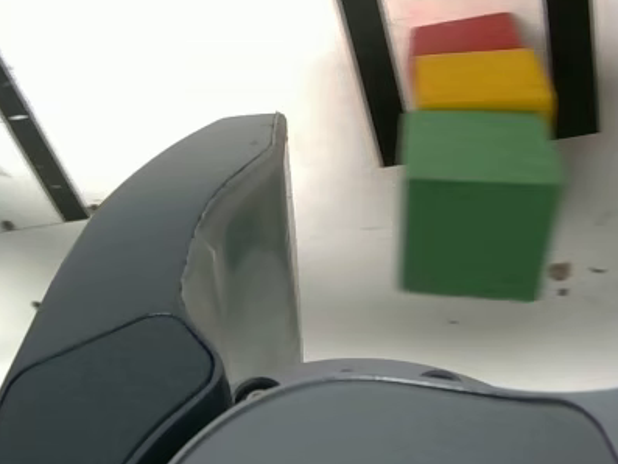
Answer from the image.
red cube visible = Yep.
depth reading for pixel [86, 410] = 2.6 inches.
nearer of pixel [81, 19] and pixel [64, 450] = Pixel [64, 450].
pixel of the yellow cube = [483, 81]
